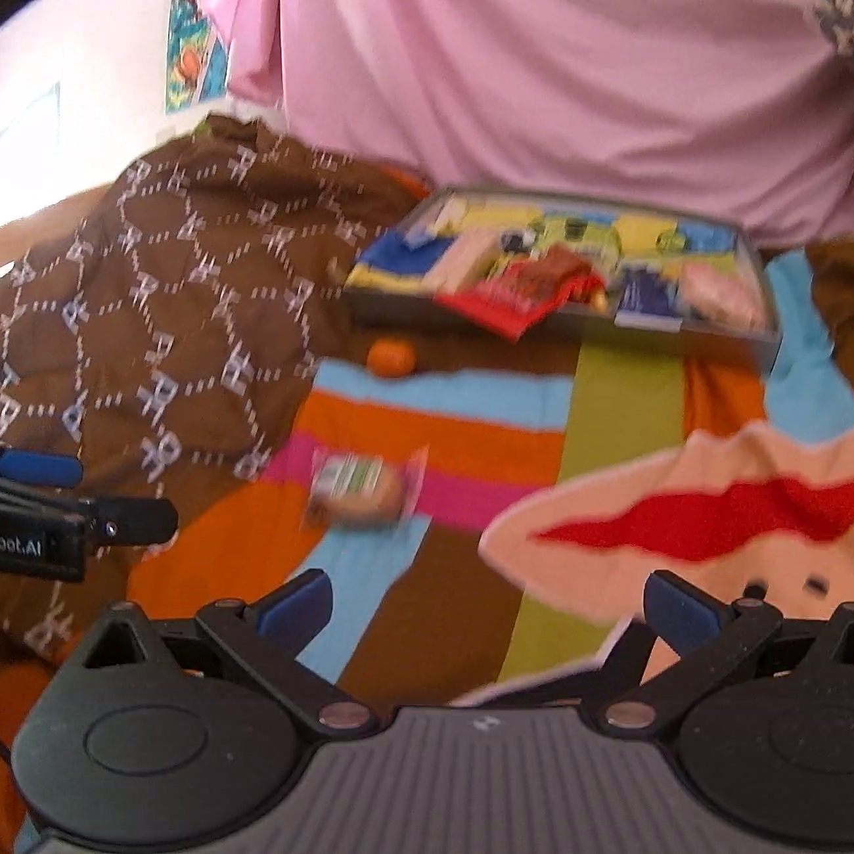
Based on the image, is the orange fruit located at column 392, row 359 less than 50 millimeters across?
Yes.
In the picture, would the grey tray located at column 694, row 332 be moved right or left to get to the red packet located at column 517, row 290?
left
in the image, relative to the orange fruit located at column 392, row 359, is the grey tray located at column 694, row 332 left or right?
right
